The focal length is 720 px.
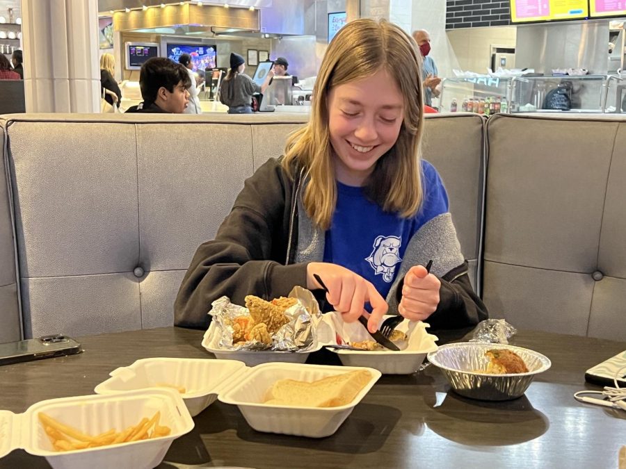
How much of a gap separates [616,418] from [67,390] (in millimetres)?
687

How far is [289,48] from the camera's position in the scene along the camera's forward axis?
865 cm

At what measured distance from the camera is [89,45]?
295 centimetres

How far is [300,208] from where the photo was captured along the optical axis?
1.54 meters

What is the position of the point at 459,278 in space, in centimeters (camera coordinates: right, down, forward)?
(30, 9, 147)

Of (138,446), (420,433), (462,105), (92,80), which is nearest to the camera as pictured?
(138,446)

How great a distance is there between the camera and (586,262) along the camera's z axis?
76.9 inches

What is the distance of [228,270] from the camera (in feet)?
4.33

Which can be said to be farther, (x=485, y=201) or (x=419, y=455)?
(x=485, y=201)

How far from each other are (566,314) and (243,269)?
1.08 metres

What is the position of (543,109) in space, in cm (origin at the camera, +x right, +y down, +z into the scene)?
(147, -80, 459)

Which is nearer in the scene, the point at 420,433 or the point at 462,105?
the point at 420,433

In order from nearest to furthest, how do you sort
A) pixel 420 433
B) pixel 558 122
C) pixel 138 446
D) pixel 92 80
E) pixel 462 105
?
pixel 138 446, pixel 420 433, pixel 558 122, pixel 92 80, pixel 462 105

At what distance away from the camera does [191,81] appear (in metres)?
4.55

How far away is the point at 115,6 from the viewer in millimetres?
7770

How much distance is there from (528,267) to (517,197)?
0.20 m

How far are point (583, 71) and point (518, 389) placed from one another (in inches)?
206

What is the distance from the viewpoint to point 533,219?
2.01 metres

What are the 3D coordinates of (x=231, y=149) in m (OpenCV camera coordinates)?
(-0.22, -0.23, 1.98)

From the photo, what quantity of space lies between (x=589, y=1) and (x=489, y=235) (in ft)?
15.0

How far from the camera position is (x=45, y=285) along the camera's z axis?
72.4 inches

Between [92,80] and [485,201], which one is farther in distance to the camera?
[92,80]

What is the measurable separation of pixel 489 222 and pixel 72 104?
5.91ft
